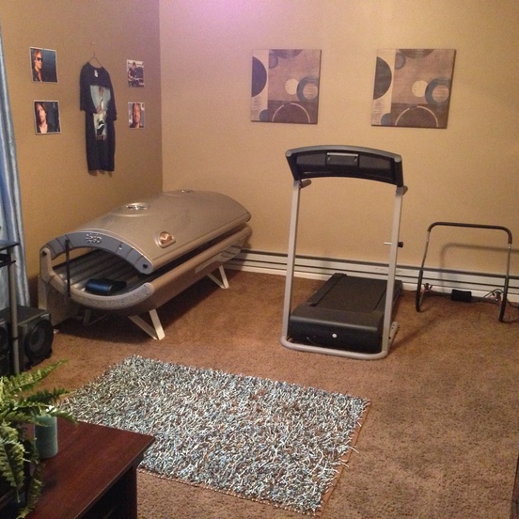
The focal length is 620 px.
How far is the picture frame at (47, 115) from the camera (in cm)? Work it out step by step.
Opposite edges: (47, 100), (47, 134)
Actual size ≈ 20.8 cm
Apparent size = 134 - 100 = 34 px
Depth = focal length * actual size / apparent size = 620 * 20.8 / 34 = 379.3 cm
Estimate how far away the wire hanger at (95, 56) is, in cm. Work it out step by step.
Opposite edges: (92, 42), (100, 67)
Actual size ≈ 18.2 cm
Apparent size = sqrt((100 - 92)^2 + (67 - 42)^2) = 26 px
Depth = focal length * actual size / apparent size = 620 * 18.2 / 26 = 434.0 cm
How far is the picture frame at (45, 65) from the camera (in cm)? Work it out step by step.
Opposite edges: (43, 48), (43, 82)
Actual size ≈ 21.0 cm
Apparent size = 82 - 48 = 34 px
Depth = focal length * actual size / apparent size = 620 * 21.0 / 34 = 382.9 cm
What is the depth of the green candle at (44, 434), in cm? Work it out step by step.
Opposite edges: (45, 415), (47, 459)
Actual size ≈ 12.8 cm
Apparent size = sqrt((47 - 45)^2 + (459 - 415)^2) = 44 px
Depth = focal length * actual size / apparent size = 620 * 12.8 / 44 = 180.4 cm
